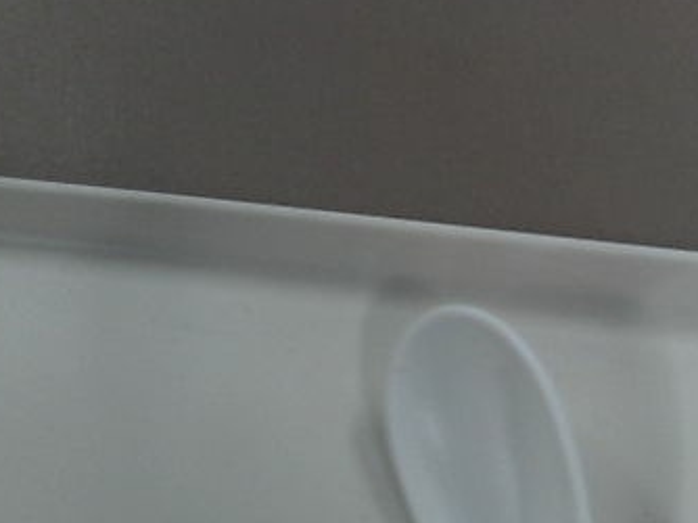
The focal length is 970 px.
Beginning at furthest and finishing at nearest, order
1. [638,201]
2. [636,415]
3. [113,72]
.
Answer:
[113,72]
[638,201]
[636,415]

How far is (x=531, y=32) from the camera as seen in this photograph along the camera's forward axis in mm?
222

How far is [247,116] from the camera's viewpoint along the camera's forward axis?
221mm

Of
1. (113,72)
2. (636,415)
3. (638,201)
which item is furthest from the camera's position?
(113,72)

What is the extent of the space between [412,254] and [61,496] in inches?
3.19

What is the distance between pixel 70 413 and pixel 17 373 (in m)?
0.01

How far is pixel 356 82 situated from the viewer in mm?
222

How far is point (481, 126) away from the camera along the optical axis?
21.3 cm

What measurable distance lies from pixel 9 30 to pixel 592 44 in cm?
13.3

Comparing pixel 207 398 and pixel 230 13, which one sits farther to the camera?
pixel 230 13

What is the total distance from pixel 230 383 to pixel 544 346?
0.06 metres

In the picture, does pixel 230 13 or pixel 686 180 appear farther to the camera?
pixel 230 13

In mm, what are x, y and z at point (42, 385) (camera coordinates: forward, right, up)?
(199, -60, -25)

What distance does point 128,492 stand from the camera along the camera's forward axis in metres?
0.19

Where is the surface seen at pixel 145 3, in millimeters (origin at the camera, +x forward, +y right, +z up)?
(237, -46, 59)

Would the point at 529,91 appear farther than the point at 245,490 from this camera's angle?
Yes

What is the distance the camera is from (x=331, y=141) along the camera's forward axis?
0.22 metres

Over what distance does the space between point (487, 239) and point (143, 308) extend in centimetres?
7.1

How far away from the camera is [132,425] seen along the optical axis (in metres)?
0.19

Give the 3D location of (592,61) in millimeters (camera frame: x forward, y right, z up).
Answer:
(217, 55, 45)

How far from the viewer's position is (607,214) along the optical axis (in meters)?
0.20

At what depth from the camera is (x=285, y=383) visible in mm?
193
